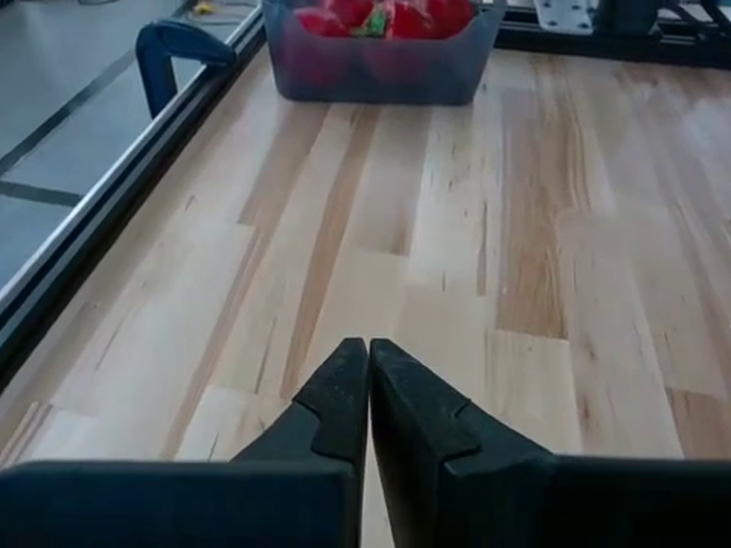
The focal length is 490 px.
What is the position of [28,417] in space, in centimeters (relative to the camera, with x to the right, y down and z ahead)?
(-15.9, 6.8, 21.8)

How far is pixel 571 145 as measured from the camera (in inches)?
15.99

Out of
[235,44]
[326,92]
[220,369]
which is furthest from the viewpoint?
[235,44]

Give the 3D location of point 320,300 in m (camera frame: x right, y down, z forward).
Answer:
(-0.026, 0.015, 0.280)

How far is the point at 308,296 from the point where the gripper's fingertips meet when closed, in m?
0.174

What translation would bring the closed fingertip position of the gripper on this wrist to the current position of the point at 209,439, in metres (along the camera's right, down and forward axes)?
(-0.072, 0.055, 0.109)

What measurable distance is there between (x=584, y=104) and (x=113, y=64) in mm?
2644

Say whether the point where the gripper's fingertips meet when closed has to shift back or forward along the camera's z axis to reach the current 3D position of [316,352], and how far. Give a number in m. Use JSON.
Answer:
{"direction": "forward", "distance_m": 0.146}

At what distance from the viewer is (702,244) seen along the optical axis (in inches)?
13.07

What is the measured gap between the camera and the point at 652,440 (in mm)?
235

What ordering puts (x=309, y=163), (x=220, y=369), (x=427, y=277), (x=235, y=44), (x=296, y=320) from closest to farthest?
1. (x=220, y=369)
2. (x=296, y=320)
3. (x=427, y=277)
4. (x=309, y=163)
5. (x=235, y=44)

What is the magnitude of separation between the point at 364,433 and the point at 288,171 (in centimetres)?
31.6

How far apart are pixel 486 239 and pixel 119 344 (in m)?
0.227

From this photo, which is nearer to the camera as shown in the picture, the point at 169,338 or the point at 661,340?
the point at 169,338

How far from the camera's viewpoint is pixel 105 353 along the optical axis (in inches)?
9.62

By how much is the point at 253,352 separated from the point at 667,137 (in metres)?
0.380

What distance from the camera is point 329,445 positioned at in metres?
0.060

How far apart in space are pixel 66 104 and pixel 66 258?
7.697ft

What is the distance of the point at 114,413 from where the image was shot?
0.223 metres

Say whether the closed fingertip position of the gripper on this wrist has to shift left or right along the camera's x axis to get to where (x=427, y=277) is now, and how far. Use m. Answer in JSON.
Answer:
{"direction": "right", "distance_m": 0.035}

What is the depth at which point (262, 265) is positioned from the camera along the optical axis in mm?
296

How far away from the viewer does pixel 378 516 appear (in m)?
0.202

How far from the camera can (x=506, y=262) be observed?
0.310 m

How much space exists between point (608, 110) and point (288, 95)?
0.919ft

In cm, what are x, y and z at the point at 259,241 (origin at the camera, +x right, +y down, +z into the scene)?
(-6.8, -2.1, 30.9)

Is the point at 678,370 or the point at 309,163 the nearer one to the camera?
the point at 678,370

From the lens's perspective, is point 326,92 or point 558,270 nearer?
point 558,270
